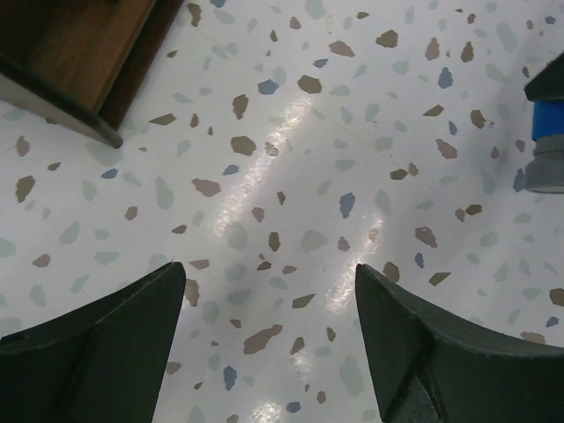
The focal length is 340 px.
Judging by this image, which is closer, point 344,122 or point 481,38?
point 344,122

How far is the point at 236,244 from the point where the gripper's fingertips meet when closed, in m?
0.10

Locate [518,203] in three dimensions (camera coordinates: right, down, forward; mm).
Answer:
(186, -9, 274)

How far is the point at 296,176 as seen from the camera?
25.6 centimetres

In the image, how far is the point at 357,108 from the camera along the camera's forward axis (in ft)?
0.88

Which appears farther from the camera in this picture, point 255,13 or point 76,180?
point 255,13

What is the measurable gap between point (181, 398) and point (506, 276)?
0.26 m

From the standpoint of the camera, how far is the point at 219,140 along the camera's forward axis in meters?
0.25

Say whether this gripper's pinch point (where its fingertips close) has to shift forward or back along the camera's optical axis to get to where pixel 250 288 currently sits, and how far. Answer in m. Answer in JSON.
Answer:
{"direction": "forward", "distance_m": 0.095}

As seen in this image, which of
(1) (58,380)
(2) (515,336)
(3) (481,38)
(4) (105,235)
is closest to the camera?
(1) (58,380)

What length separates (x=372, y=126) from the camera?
267 millimetres

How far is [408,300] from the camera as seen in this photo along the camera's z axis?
9.9 centimetres

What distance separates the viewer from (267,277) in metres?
0.25

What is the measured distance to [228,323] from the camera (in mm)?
239

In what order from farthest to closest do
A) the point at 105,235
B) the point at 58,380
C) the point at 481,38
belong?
the point at 481,38
the point at 105,235
the point at 58,380

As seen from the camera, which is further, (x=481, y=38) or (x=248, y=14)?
(x=481, y=38)

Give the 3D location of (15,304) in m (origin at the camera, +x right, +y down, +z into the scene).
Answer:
(-0.181, 0.060, 0.225)

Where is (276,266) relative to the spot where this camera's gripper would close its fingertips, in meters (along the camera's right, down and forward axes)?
(0.000, 0.013, 0.099)

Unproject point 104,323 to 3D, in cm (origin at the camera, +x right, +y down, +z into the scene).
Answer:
(-4.4, 2.6, 8.2)

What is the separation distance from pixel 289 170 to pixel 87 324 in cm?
19.1

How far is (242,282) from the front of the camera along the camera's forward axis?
0.24 m

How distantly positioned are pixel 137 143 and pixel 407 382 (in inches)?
9.09

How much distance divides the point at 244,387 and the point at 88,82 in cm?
22.0

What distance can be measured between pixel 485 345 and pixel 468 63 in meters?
0.29

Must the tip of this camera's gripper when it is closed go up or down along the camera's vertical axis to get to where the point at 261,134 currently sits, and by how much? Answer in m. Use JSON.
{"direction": "up", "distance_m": 0.084}

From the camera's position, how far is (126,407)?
0.306 feet

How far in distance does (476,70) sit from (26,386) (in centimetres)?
33.6
